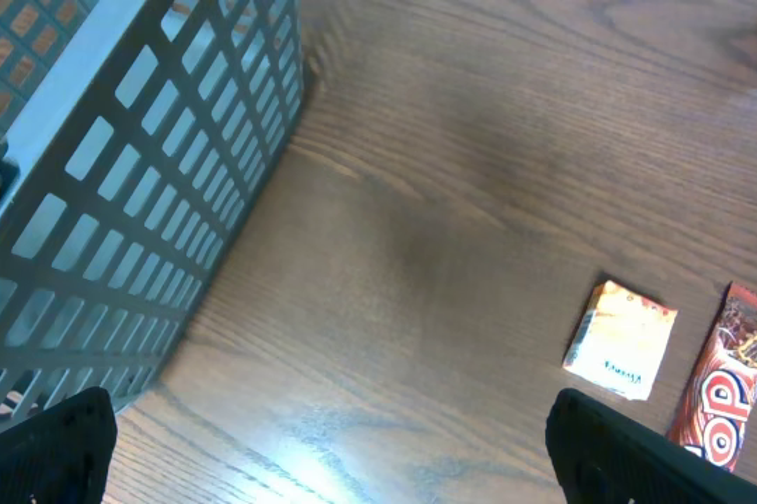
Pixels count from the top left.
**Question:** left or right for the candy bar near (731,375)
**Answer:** right

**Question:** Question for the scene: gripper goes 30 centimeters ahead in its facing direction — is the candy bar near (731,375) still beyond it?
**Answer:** nope

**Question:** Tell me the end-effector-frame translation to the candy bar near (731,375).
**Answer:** 29.0 centimeters to the right, then 15.0 centimeters down, then 18.1 centimeters forward

